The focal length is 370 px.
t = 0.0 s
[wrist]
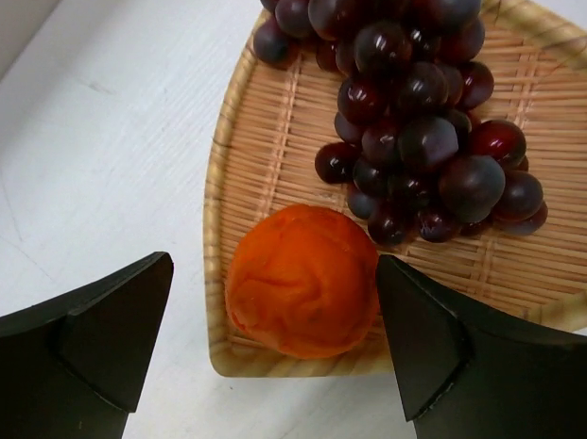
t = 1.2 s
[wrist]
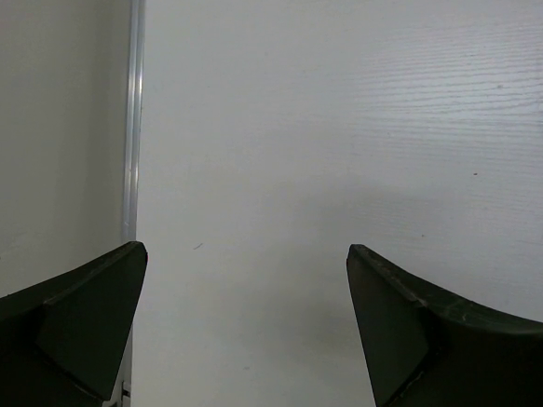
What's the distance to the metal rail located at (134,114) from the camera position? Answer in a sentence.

It's about 41.3 cm away.

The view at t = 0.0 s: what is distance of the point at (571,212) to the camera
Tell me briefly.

About 16.3 cm.

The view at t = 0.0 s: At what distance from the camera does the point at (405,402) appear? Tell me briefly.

11.4 cm, roughly.

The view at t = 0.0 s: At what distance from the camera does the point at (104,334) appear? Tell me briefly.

About 9.6 cm from the camera.

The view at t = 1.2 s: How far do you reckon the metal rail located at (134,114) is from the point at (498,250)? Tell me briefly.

Close to 38.0 cm.

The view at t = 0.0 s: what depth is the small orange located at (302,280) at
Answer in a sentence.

That's 13.3 cm.

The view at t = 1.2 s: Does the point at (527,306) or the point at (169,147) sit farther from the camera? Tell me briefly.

The point at (169,147), by depth.

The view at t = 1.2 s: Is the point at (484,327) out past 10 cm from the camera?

No

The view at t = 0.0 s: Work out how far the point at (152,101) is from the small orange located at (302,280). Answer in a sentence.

I get 16.9 cm.

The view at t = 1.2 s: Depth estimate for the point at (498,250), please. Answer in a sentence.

I'd estimate 27.9 cm.

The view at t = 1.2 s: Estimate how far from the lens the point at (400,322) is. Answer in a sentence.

The point at (400,322) sits about 9.4 cm away.

